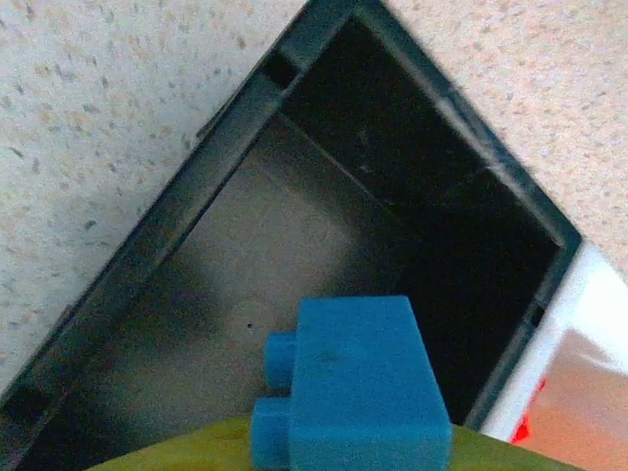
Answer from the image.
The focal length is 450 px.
<question>What two moves in the plane perpendicular to the gripper's axis would put the TCP in line with the black container at pixel (254, 228)?</question>
<answer>3.5 centimeters to the left, 0.7 centimeters up</answer>
<question>Vertical misalignment, gripper frame, to the blue lego at pixel (357, 423): how much and which way?</question>
<answer>3.1 centimeters up</answer>
<question>How much reach is still needed along the approach axis to get level with the black container at pixel (254, 228)?</question>
<answer>10.0 centimeters</answer>
<question>camera to the blue lego at pixel (357, 423) distance pls</question>
<answer>5.6 centimeters</answer>
